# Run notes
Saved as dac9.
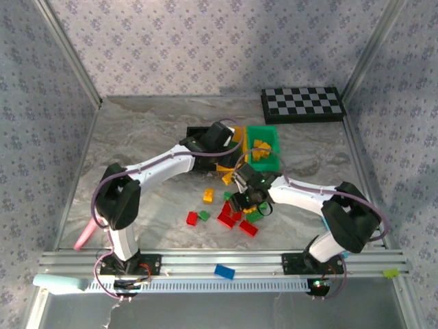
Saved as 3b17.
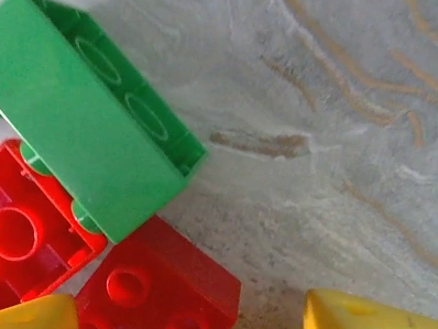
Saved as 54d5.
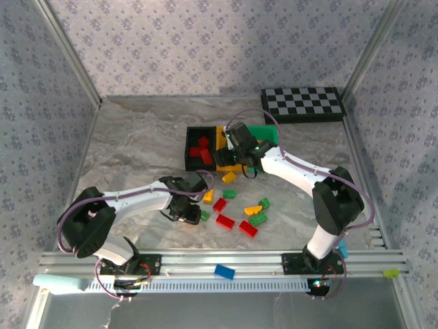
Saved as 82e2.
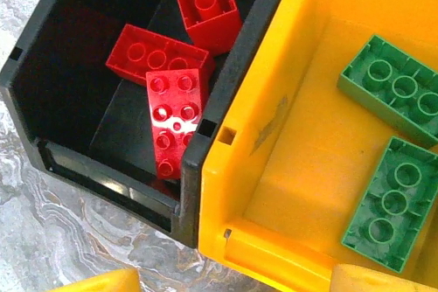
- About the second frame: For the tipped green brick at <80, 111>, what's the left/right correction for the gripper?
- left 2.0 centimeters
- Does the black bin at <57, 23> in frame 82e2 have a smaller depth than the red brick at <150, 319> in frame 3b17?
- no
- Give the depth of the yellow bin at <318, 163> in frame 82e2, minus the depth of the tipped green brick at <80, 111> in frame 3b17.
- 12.7 centimeters
